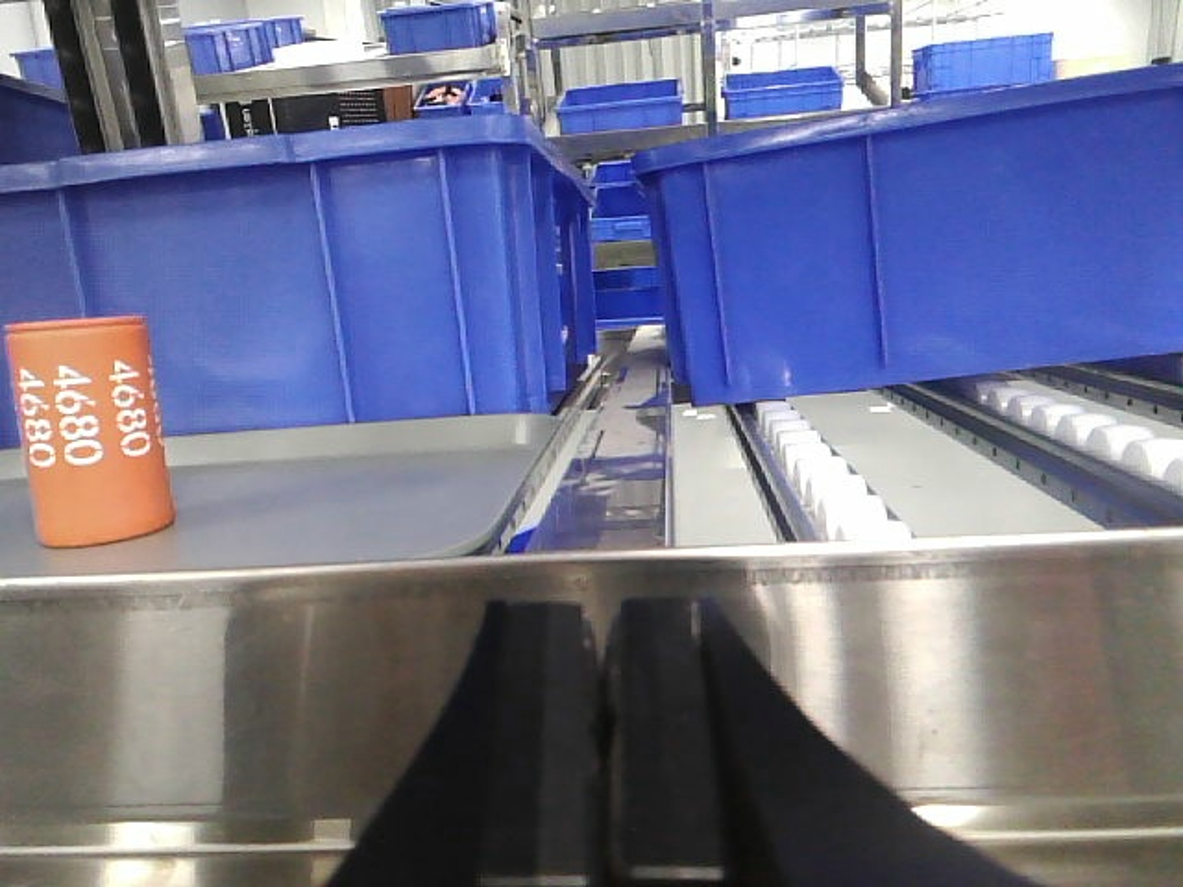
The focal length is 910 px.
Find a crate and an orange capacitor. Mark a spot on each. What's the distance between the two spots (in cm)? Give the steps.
Crate: at (987, 231), depth: about 57.2 cm
Orange capacitor: at (84, 388), depth: about 34.0 cm
Gap in the image plane: about 44.6 cm
Depth gap = 57.2 - 34.0 = 23.2 cm
Straight-line distance = sqrt(gap in the image plane^2 + depth gap^2) = sqrt(44.6^2 + 23.2^2) = 50.3 cm
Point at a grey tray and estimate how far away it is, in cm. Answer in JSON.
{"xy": [376, 485], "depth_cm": 41.2}
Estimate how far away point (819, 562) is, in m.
0.217
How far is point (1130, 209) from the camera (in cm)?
55.6
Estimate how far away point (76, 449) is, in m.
0.341
